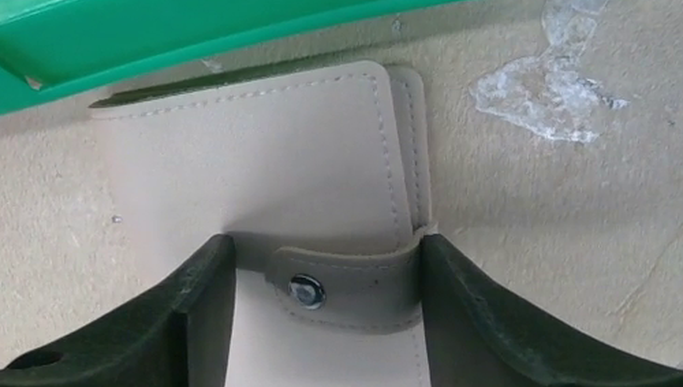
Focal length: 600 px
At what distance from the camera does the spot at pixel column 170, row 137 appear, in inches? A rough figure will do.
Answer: 6
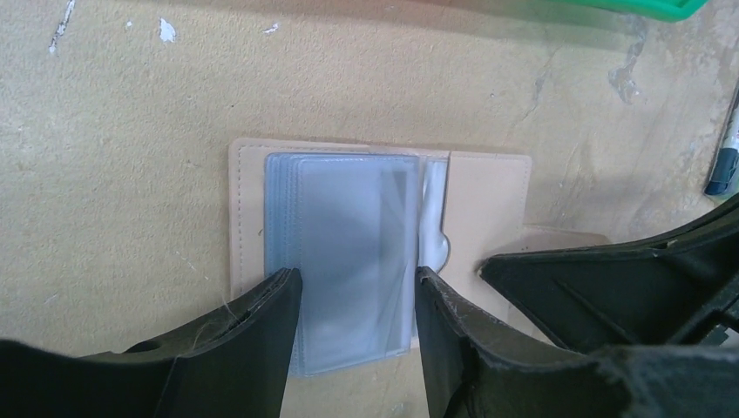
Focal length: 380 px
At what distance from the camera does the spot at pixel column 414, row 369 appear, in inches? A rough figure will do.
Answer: 8
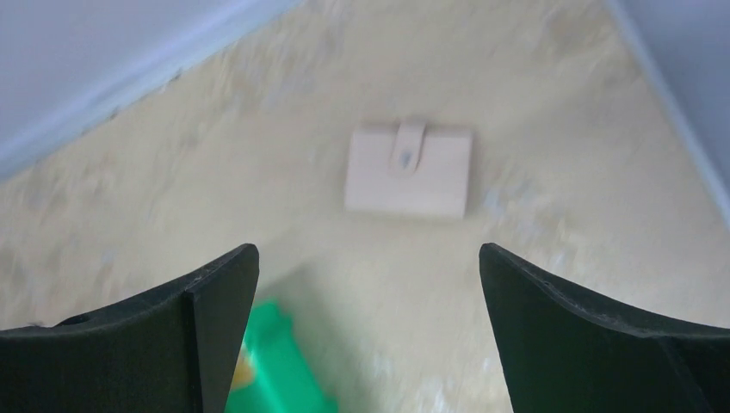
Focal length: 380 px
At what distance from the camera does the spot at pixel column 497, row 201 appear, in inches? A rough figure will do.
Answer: 13
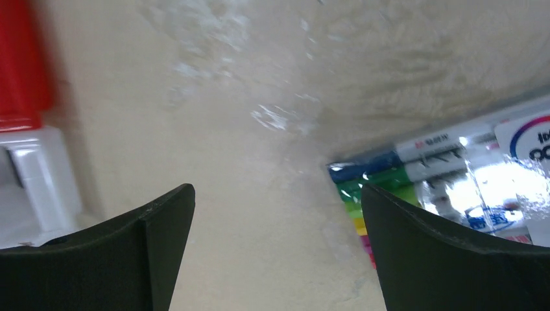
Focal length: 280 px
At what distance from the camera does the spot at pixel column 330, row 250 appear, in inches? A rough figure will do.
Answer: 8
